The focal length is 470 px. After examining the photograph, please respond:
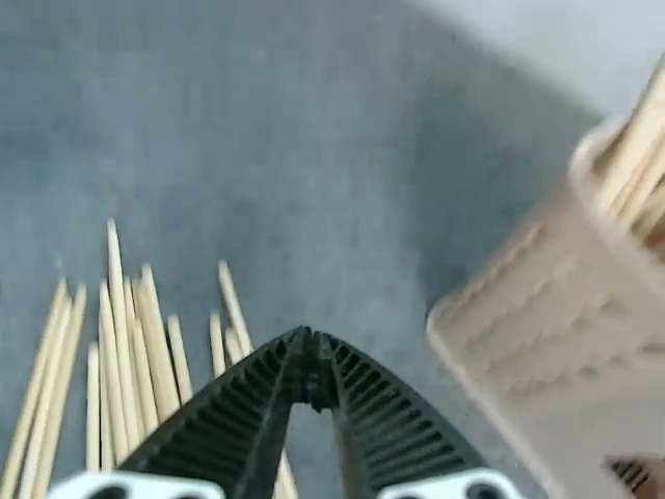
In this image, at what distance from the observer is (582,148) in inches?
5.47

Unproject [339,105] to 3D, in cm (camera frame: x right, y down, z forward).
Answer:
(-0.4, -10.4, 33.9)

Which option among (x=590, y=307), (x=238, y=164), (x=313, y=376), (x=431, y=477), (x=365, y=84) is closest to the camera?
(x=431, y=477)

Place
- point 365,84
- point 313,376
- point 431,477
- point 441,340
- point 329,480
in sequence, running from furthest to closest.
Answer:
point 365,84
point 441,340
point 329,480
point 313,376
point 431,477

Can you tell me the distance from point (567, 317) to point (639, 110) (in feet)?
0.23

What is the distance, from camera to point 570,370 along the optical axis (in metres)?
0.18

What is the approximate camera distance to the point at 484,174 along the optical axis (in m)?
0.33

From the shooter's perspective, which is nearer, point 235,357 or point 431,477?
point 431,477

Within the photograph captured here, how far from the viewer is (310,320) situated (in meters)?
0.26

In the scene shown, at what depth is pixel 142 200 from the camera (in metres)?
0.28

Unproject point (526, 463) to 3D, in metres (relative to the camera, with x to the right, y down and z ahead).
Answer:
(0.094, 0.110, 0.243)

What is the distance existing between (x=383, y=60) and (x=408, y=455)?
340mm

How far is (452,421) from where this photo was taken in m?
0.25

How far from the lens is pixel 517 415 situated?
0.23 meters

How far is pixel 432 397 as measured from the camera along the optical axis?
253 mm

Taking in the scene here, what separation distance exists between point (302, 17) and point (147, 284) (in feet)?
0.82

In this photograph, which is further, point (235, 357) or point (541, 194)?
point (541, 194)

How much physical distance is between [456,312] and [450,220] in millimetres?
90

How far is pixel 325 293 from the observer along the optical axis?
0.27m

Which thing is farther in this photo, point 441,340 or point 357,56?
point 357,56

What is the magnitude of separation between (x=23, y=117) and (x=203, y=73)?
11.7cm

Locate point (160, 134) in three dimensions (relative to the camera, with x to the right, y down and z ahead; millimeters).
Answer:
(-119, -75, 304)

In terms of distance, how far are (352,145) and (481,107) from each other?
11.2cm
